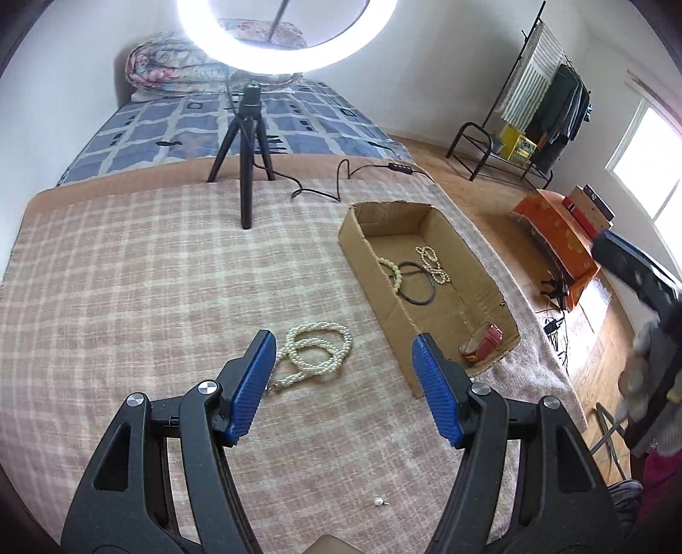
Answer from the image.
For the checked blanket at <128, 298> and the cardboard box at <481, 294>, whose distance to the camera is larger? the cardboard box
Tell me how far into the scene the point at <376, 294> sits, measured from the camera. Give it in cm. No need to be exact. 31 centimetres
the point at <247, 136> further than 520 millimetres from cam no
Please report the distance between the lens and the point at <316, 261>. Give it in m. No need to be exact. 0.35 metres
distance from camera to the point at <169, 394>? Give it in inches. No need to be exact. 8 inches
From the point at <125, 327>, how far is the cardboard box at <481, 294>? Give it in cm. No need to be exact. 47 centimetres
